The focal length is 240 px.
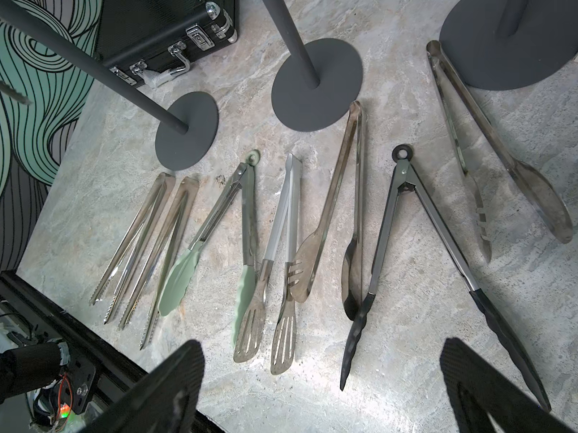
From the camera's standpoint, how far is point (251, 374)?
0.309m

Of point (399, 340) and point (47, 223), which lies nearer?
point (399, 340)

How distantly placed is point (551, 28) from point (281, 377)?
1.576 feet

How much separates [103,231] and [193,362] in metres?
0.499

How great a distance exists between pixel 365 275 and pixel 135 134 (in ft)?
1.662

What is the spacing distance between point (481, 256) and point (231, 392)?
0.325 m

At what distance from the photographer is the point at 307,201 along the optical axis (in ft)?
1.054

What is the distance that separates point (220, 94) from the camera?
1.429 ft

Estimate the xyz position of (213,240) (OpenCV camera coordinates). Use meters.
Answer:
(-0.108, 0.033, 0.375)

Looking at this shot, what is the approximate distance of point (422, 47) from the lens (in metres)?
0.297

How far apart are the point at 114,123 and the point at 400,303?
2.080 feet

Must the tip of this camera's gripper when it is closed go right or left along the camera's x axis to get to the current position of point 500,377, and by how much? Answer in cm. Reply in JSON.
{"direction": "right", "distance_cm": 5.0}

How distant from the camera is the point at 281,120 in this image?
0.365 meters

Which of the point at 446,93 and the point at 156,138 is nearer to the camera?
the point at 446,93

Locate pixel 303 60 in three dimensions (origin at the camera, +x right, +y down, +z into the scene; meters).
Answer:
(0.021, -0.187, 0.312)

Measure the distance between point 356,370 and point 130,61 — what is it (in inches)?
24.33

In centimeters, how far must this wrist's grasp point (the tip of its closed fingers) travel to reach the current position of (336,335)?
19.8

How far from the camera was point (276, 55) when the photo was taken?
39.9 cm

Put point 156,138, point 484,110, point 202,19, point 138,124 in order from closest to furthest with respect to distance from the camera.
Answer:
point 484,110
point 202,19
point 156,138
point 138,124

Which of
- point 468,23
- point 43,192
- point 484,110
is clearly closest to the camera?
point 484,110

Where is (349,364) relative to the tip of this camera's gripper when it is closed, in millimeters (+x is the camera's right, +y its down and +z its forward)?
(53, 97, 158)

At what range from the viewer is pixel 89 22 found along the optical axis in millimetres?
656

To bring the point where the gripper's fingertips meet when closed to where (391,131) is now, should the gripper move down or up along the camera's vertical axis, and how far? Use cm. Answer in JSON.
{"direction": "up", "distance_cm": 14.9}

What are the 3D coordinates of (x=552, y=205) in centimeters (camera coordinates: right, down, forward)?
(25.2, -0.9, 20.4)

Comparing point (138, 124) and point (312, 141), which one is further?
point (138, 124)

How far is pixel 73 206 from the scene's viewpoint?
55.5cm

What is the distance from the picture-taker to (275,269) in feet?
1.059
